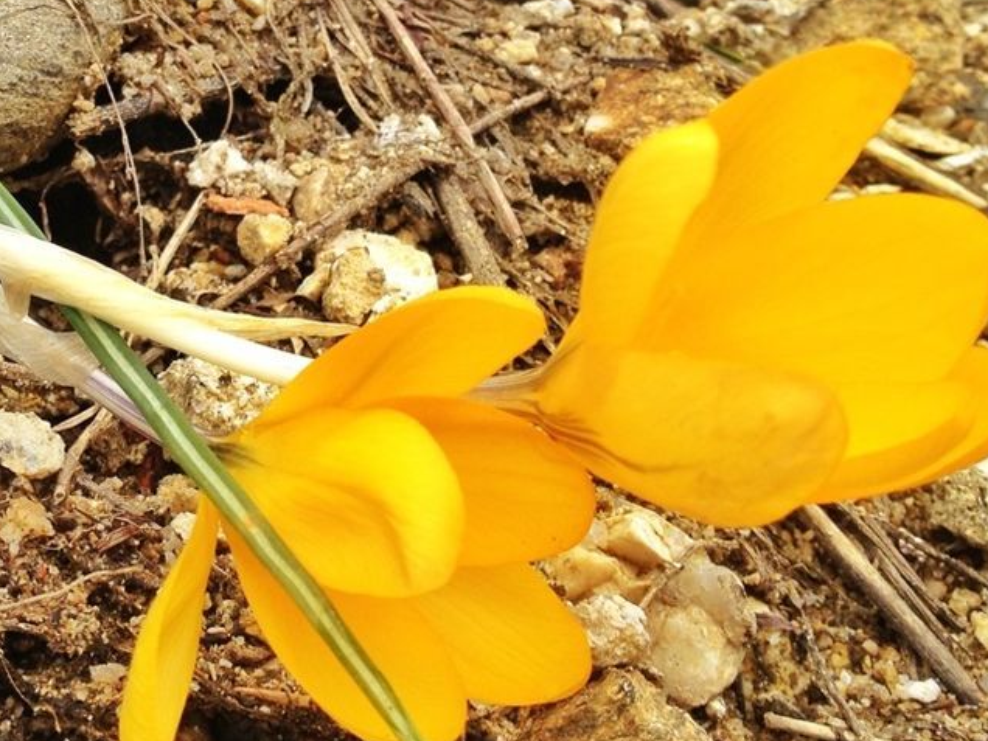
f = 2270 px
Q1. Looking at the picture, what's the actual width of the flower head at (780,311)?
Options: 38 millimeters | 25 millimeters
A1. 38 millimeters

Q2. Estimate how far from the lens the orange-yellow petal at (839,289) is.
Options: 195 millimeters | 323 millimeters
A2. 195 millimeters

